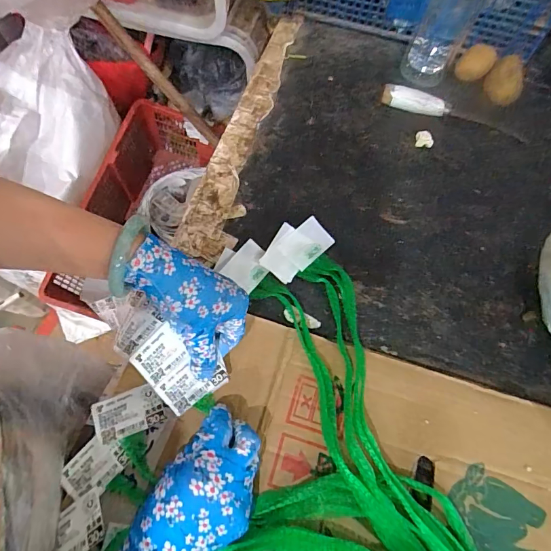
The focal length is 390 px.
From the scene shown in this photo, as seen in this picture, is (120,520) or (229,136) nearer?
(120,520)

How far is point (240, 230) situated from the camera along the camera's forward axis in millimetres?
450

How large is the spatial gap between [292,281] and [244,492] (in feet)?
0.69

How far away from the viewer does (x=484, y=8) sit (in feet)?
1.61

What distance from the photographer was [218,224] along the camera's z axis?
45.4 centimetres

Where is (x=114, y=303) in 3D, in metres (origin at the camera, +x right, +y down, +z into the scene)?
(-0.230, 0.040, 0.555)

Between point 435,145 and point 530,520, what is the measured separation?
41.7 cm

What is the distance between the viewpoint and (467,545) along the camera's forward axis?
329 mm

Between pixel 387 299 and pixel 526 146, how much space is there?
0.29 meters

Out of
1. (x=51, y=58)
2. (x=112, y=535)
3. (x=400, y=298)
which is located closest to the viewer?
(x=112, y=535)

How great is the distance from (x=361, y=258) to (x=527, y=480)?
0.27m

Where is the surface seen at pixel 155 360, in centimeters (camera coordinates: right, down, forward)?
(-10.5, 7.4, 33.9)

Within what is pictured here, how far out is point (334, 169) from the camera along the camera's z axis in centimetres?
48.9

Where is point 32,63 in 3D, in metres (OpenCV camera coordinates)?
(-0.439, -0.384, 0.704)

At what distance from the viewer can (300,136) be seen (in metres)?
0.50

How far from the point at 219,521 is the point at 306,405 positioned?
0.413 ft

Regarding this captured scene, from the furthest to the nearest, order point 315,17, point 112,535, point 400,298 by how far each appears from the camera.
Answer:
1. point 315,17
2. point 400,298
3. point 112,535

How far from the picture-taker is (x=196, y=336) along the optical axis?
0.34 meters

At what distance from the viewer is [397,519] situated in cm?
32.5

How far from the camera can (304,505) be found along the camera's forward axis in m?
0.33

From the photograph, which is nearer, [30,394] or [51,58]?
[30,394]

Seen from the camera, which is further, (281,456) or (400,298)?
(400,298)

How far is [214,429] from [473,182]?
1.382 feet
